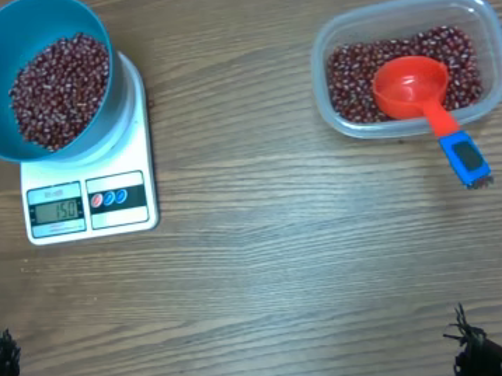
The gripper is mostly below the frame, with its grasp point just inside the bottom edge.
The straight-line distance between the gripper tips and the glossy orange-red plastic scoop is 37.8 centimetres.
